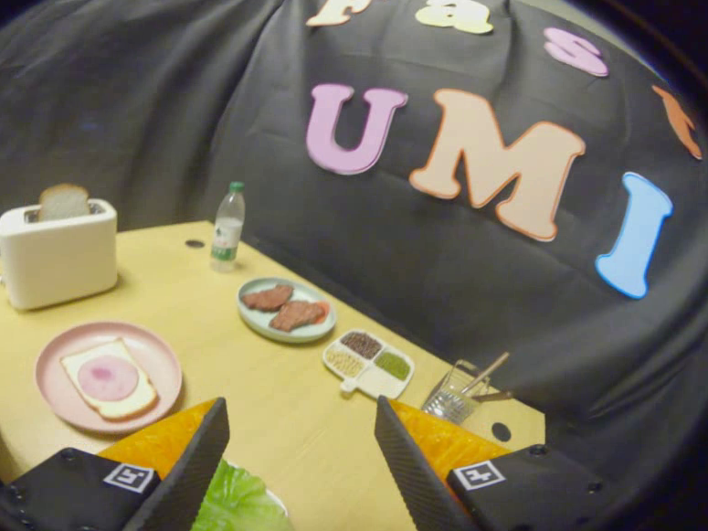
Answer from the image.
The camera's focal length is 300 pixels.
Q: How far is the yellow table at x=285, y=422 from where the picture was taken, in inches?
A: The depth is 14.0 inches.
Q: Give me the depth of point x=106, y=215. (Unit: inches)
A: 15.0 inches from the camera.
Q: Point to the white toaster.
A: x=57, y=256
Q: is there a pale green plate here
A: yes
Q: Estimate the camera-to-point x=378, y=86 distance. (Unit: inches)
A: Approximately 25.1 inches.
